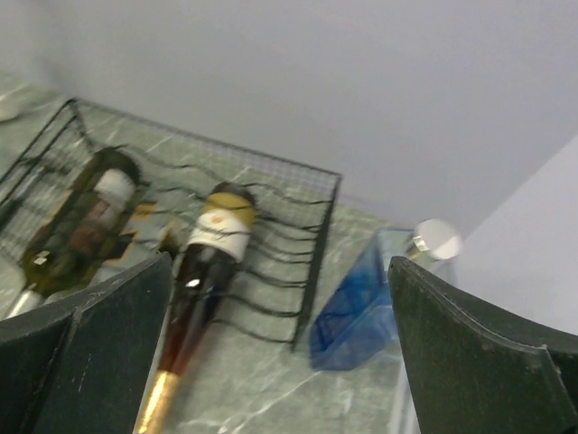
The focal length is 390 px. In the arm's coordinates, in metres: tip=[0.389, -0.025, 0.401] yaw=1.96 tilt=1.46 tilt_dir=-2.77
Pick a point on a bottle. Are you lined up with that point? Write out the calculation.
Bottle: at (218, 240)
Spot straight below the gripper: (237, 410)
Error right in the image: about -0.045 m
Error up in the image: about 0.189 m
Image right, in the arm's axes = (cos(yaw), sin(yaw)) = (cos(1.96), sin(1.96)) = (-0.379, 0.925)
Image up, in the arm's axes = (-sin(yaw), cos(yaw)) = (-0.925, -0.379)
Move = error right * image right + error up * image up = -0.045 * (-0.379, 0.925) + 0.189 * (-0.925, -0.379) = (-0.158, -0.113) m
Goal = tip + move = (0.389, -0.025) + (-0.158, -0.113) = (0.231, -0.138) m
Length of the move = sqrt((-0.158)^2 + (-0.113)^2) = 0.194 m
Lined up (within 0.02 m)? 0.194 >= 0.02, so no
